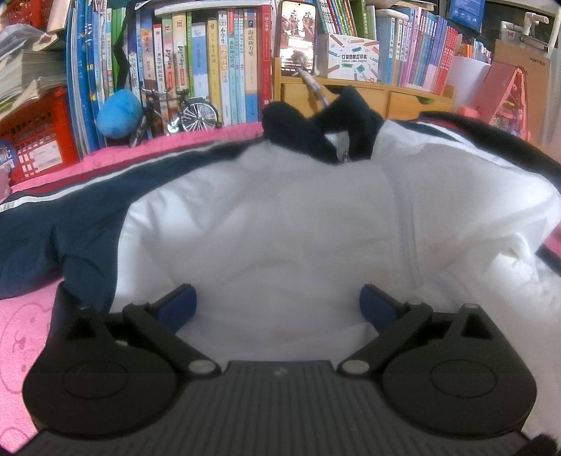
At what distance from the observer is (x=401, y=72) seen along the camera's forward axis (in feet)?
1.51

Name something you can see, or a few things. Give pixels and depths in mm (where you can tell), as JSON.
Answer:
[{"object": "bookshelf", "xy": [210, 63], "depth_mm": 378}, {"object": "white-and-navy zip jacket", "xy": [280, 218]}]

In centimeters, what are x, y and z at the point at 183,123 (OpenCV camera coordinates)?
(-15.3, -16.6, 37.8)

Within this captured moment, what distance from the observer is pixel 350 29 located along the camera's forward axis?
424 mm

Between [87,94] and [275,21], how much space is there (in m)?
0.34

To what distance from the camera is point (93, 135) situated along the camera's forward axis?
0.33 metres

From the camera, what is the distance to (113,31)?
25.5cm

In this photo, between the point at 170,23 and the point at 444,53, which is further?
the point at 444,53

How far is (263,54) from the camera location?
14.76 inches

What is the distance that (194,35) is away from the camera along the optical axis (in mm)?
340

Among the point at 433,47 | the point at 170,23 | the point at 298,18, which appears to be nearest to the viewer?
the point at 170,23

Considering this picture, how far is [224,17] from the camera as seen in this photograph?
0.33 meters

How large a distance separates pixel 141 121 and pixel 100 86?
9.9 cm

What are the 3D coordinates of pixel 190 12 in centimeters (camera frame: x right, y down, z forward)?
(-14.5, -35.2, 30.5)

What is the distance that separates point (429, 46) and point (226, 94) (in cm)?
50.8

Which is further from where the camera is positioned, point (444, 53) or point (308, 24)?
point (444, 53)

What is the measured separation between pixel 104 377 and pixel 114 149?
0.40 meters

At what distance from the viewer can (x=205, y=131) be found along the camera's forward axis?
388 millimetres
